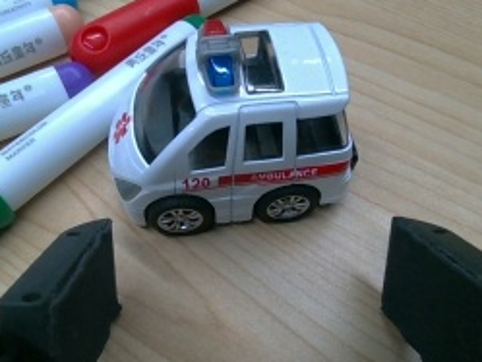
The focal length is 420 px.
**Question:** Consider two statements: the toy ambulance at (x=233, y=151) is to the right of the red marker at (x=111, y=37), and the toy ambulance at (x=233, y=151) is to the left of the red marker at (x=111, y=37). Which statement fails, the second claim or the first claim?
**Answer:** The second claim

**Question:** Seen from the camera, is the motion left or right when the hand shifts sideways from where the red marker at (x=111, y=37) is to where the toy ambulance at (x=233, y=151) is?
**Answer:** Right

